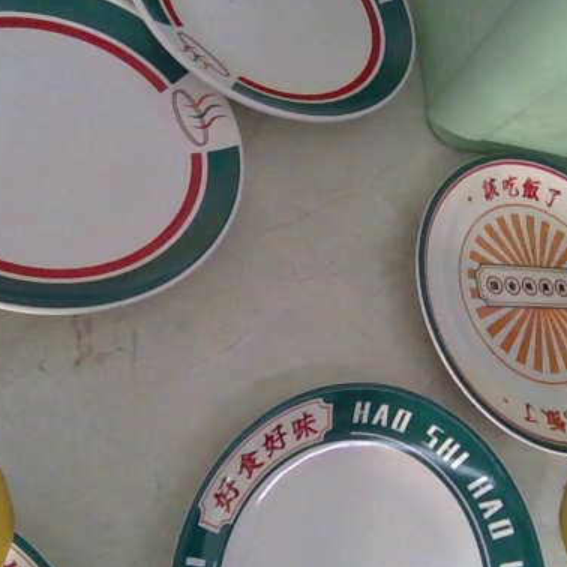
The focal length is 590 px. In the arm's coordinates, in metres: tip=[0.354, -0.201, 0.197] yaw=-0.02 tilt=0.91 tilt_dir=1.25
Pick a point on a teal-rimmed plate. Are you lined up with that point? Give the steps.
Teal-rimmed plate: at (278, 6)
Spot straight below the gripper: (135, 514)
Error right in the image ≈ 0.059 m
Error up in the image ≈ 0.289 m
Image right, in the arm's axes = (cos(yaw), sin(yaw)) = (cos(-0.02), sin(-0.02)) = (1.000, -0.020)
Image up, in the arm's axes = (-sin(yaw), cos(yaw)) = (0.020, 1.000)
Move = error right * image right + error up * image up = 0.059 * (1.000, -0.020) + 0.289 * (0.020, 1.000) = (0.065, 0.288) m
New position = tip + move = (0.354, -0.201) + (0.065, 0.288) = (0.419, 0.087) m
Length of the move = sqrt(0.065^2 + 0.288^2) = 0.295 m
Lined up (within 0.02 m)? 0.295 >= 0.02, so no
